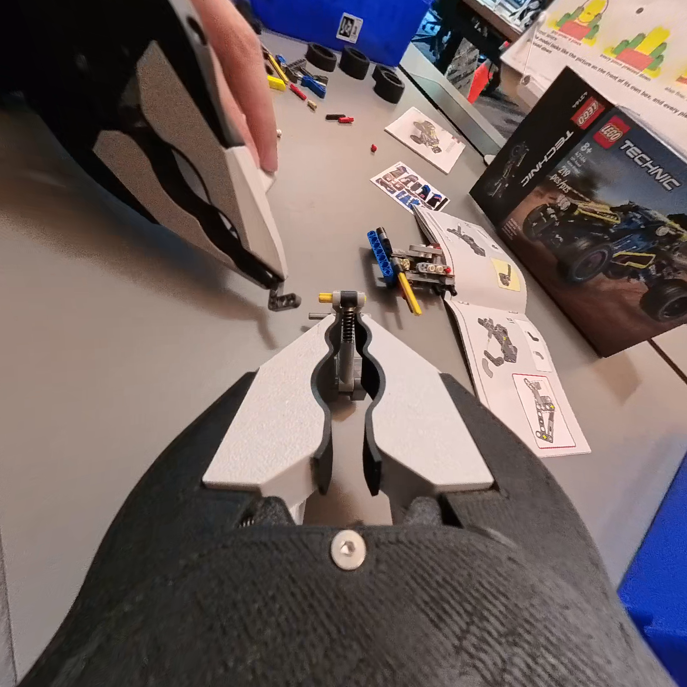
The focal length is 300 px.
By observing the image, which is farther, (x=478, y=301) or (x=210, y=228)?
(x=478, y=301)

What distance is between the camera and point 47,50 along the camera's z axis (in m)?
0.122

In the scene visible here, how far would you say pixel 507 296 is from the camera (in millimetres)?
289

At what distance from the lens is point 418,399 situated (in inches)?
3.32

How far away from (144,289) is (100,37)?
103mm

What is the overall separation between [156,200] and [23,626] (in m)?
0.171

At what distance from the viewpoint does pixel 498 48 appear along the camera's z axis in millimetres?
1547

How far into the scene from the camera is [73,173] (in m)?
0.187

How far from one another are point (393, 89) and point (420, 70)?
10.90 inches

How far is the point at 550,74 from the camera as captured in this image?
14.90 inches

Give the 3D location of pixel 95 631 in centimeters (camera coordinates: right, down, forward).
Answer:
(-3.6, 4.2, 4.4)

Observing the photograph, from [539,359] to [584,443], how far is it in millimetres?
74

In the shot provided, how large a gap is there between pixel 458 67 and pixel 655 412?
2844mm

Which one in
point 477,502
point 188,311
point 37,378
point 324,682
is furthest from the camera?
point 188,311

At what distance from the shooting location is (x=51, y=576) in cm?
10.4

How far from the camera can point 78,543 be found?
110 mm

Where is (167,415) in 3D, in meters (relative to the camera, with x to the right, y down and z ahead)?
(-0.082, 0.034, 0.141)

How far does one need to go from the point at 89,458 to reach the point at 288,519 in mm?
114

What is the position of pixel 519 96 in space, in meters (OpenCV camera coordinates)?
(0.240, -0.336, 0.401)

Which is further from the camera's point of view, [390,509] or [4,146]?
[4,146]

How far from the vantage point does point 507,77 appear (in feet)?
1.351

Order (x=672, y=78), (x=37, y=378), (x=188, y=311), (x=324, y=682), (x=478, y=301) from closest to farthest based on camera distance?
(x=324, y=682)
(x=37, y=378)
(x=188, y=311)
(x=478, y=301)
(x=672, y=78)

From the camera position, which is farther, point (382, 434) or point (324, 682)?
point (382, 434)
